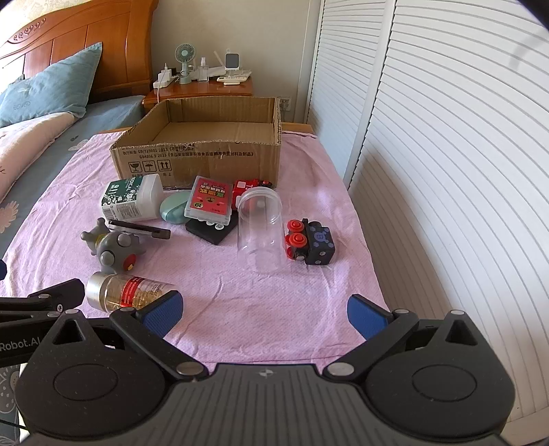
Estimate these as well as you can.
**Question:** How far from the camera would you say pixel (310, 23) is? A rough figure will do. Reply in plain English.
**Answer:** Its depth is about 96cm.

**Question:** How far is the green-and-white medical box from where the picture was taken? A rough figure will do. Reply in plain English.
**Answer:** 29cm from the camera.

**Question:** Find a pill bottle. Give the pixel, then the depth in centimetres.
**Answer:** (126, 288), 20cm

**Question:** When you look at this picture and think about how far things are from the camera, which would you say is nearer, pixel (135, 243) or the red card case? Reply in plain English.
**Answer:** Pixel (135, 243) is closer.

